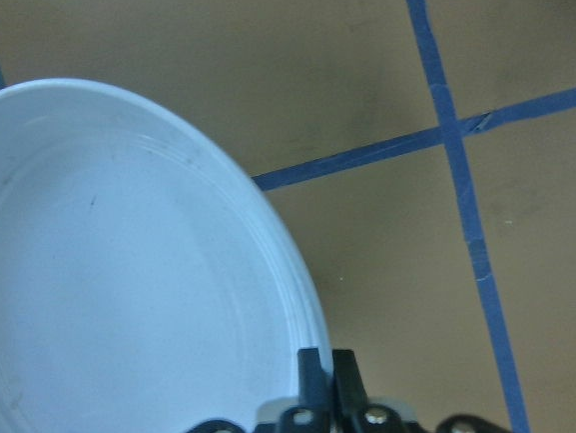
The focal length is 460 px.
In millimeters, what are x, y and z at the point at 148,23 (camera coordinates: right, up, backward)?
(-80, 110, -264)

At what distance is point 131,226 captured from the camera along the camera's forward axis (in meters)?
0.20

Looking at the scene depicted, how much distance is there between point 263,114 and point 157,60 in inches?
2.70

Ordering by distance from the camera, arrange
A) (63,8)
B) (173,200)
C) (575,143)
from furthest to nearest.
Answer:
(63,8), (575,143), (173,200)

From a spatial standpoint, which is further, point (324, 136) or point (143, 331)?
point (324, 136)

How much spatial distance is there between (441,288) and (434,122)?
9.3cm

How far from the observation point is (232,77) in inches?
10.35

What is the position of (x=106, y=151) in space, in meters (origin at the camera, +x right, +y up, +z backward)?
(-0.073, 0.026, -0.187)

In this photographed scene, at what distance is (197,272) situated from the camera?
19.7 cm

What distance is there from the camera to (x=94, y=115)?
175mm

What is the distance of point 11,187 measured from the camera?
198mm

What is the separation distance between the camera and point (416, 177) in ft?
0.85

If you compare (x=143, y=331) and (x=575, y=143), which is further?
(x=575, y=143)

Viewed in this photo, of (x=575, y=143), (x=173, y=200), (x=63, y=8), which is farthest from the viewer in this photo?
(x=63, y=8)

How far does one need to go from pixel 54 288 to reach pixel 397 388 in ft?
0.63

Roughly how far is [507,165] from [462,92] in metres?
0.05

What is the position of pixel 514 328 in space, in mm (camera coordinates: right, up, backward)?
(128, -63, -261)

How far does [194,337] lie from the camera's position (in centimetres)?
20.3

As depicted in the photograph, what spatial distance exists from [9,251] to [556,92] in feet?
0.93

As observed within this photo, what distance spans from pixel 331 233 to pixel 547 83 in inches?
5.55

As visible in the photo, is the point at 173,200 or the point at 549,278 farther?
the point at 549,278

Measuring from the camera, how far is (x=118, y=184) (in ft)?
0.63

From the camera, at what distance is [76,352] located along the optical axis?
0.21 metres
